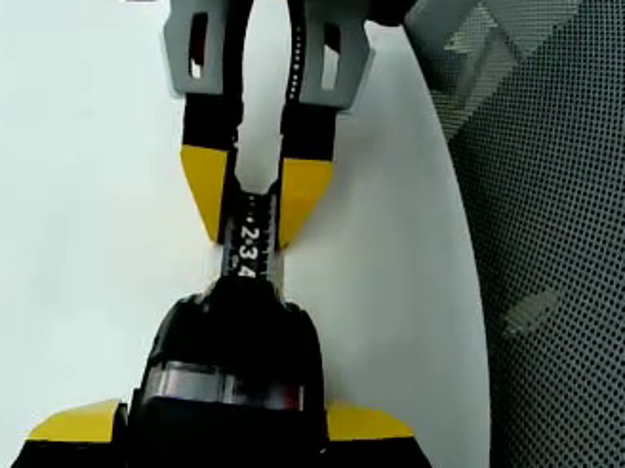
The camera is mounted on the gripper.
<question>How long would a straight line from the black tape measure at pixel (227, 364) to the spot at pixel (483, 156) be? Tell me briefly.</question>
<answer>Looks like 23 cm.</answer>
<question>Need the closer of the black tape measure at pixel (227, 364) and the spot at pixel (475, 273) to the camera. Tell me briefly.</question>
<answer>the black tape measure at pixel (227, 364)</answer>
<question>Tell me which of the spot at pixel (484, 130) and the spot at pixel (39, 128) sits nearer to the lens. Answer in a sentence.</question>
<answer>Pretty sure it's the spot at pixel (39, 128).</answer>
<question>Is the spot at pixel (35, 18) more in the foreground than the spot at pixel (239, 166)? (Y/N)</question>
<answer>N</answer>
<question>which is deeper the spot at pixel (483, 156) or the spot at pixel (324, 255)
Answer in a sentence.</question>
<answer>It's the spot at pixel (483, 156).</answer>
